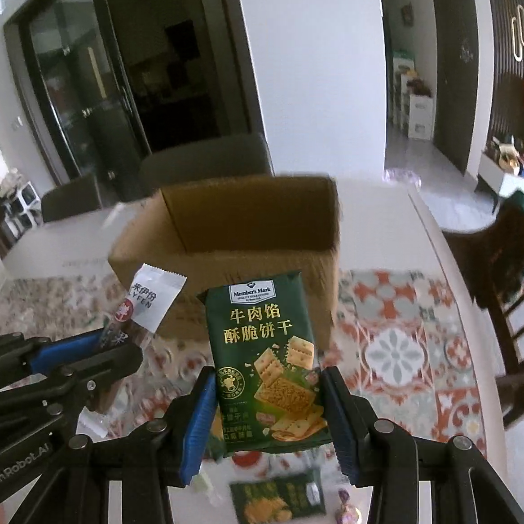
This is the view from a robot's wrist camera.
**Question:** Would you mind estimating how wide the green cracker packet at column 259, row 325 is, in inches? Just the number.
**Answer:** 1.6

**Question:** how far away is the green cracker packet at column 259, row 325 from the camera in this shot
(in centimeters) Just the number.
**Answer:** 11.8

